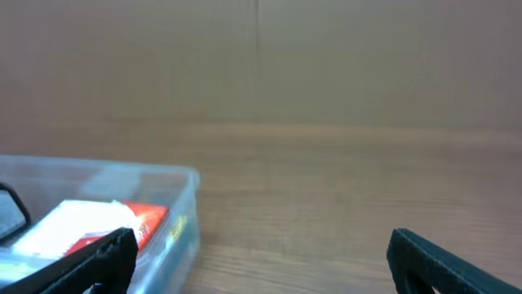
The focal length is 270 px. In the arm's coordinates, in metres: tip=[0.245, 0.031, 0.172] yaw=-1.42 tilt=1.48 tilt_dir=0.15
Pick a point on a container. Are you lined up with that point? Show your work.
Container: at (50, 180)
Where the gripper would land if lowered vertically: below the image
Gap right in the image ≈ -0.291 m
Gap up in the image ≈ 0.222 m
Image right, in the arm's axes = (cos(yaw), sin(yaw)) = (cos(-1.42), sin(-1.42)) = (0.150, -0.989)
Image up, in the arm's axes = (-sin(yaw), cos(yaw)) = (0.989, 0.150)
Move = gap right · image right + gap up · image up = -0.291 · (0.150, -0.989) + 0.222 · (0.989, 0.150) = (0.176, 0.321) m
Goal = tip + move = (0.245, 0.031) + (0.176, 0.321) = (0.421, 0.352) m
Distance to move = √(0.176² + 0.321²) = 0.366 m
Lined up (within 0.02 m)? 0.366 ≥ 0.02, so no
